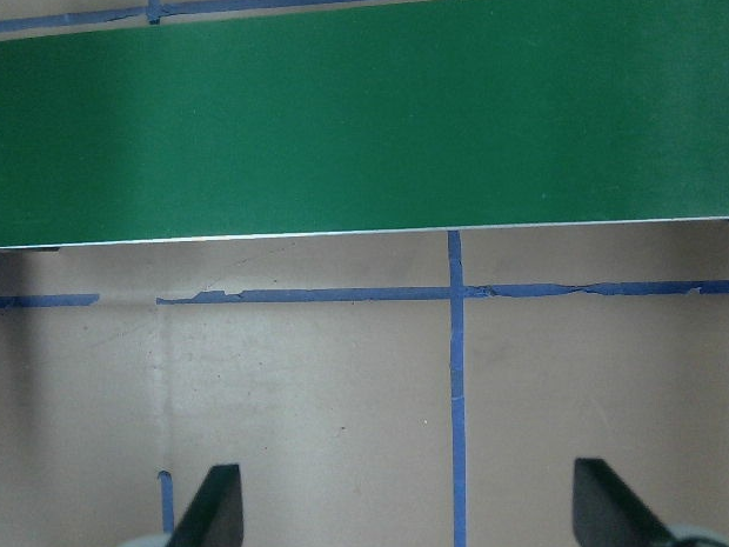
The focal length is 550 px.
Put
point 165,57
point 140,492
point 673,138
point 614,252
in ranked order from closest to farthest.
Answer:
point 673,138
point 165,57
point 614,252
point 140,492

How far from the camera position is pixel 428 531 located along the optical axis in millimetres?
444

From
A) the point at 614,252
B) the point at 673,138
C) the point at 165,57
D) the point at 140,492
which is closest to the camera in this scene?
the point at 673,138

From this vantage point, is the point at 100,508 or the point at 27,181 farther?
the point at 100,508

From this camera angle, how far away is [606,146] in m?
0.35

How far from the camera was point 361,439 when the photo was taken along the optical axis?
44.7cm

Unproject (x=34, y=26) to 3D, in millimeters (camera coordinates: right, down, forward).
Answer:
(-282, -211, 465)

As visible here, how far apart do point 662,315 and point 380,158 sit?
0.817 ft

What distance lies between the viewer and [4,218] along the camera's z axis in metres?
0.39

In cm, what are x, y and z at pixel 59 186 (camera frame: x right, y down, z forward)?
(-21.8, -6.2, 39.0)

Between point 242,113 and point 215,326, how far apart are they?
179 mm

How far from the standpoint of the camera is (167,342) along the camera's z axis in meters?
0.46

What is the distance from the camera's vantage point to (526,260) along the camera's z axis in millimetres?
428

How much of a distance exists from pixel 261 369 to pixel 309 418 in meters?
0.06

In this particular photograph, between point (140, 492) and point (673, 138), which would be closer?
point (673, 138)

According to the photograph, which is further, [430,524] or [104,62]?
[430,524]

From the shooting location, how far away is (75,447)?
47.5cm

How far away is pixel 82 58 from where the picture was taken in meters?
0.39

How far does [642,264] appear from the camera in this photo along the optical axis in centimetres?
41.8

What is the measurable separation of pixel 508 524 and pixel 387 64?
362 millimetres

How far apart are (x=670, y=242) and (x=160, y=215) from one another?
0.38 meters

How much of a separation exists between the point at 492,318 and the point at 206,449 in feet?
0.86

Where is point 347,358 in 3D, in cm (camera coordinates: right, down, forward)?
(-1.4, 6.9, 44.6)
